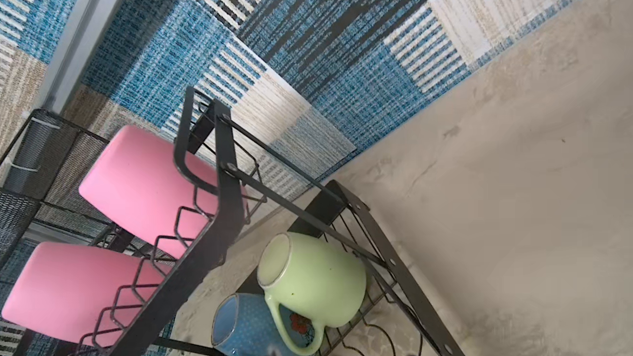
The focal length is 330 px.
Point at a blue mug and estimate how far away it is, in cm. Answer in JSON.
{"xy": [244, 334], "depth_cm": 34.6}
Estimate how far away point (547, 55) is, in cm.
38.2
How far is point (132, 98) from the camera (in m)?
0.50
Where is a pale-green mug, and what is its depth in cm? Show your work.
Position in the image: (309, 275)
Endpoints: (268, 243), (343, 324)
Size in pixels = √((343 - 268)² + (324 - 243)²) = 110 px
Actual size ≈ 12.2 cm
Distance from the camera = focal length · actual size / size in pixels = 330 · 12.2 / 110 = 36.6 cm
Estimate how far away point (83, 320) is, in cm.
26.6
